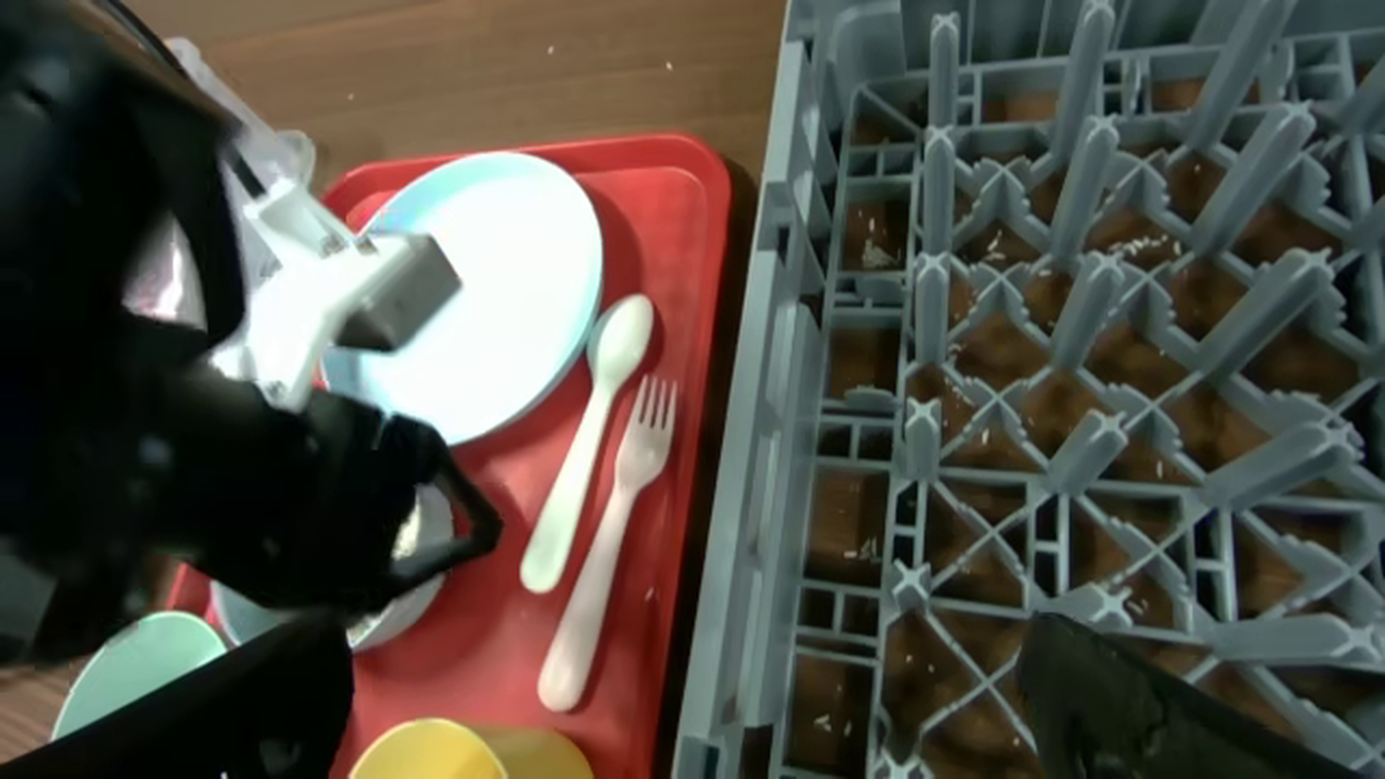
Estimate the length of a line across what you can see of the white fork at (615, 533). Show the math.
True size ≈ 15.6 cm
Edges: (554, 710), (667, 383)
Apparent size = √((667 - 554)² + (710 - 383)²) = 346 px
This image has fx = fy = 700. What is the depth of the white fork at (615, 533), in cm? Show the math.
Depth = focal length × true size / apparent size = 700 × 15.6 / 346 = 31.6 cm
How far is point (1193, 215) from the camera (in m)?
0.292
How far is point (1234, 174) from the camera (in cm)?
24.7
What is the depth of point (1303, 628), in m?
0.211
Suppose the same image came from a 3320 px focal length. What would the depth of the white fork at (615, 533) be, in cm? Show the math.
Depth = focal length × true size / apparent size = 3320 × 15.6 / 346 = 149.7 cm
